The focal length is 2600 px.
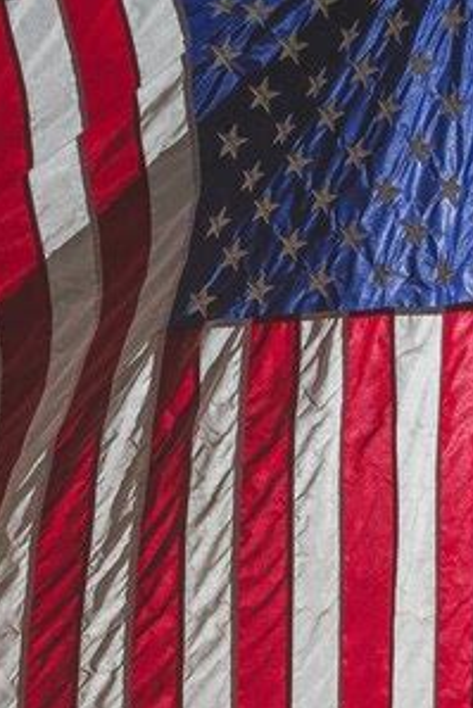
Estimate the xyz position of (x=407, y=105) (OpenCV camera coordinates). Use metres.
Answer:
(0.42, -0.61, 6.43)

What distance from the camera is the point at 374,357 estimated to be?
21.0 ft

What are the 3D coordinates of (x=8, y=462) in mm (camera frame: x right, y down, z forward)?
(-539, 255, 6118)

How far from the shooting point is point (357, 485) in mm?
6344

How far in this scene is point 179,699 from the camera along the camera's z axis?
6110 millimetres

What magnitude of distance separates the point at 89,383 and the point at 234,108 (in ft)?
2.51

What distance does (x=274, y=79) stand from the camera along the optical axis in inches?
250

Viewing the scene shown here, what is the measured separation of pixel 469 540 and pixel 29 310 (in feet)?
4.09

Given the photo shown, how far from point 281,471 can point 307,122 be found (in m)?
0.86

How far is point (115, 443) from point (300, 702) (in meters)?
0.76

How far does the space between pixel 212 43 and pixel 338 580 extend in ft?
4.38

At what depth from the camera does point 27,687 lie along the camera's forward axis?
5992 millimetres

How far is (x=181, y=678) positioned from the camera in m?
6.11

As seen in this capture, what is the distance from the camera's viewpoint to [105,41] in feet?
20.3

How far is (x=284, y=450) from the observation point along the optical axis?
6.29 m

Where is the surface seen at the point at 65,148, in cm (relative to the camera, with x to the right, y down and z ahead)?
(-41, -49, 624)

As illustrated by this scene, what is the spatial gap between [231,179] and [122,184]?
271 millimetres

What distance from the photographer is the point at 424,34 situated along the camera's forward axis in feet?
21.1
